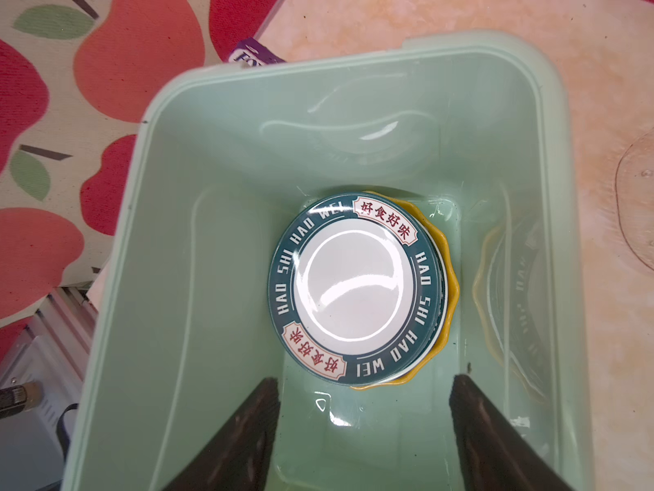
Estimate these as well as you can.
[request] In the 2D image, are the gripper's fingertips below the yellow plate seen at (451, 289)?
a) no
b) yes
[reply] b)
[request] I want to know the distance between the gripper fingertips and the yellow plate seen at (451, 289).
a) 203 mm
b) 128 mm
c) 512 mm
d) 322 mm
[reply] a)
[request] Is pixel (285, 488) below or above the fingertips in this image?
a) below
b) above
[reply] a)
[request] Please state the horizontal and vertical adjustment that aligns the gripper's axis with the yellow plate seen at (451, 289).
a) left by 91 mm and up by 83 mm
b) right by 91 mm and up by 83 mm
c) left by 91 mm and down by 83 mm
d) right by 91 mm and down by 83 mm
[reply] d)
